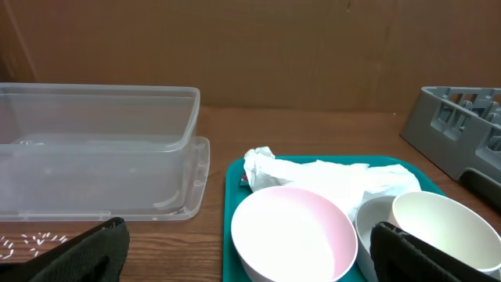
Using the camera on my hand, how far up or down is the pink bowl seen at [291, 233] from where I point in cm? down 14.7
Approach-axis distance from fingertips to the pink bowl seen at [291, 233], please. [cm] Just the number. 14.1
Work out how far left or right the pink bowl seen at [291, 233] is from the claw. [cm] right 4.6
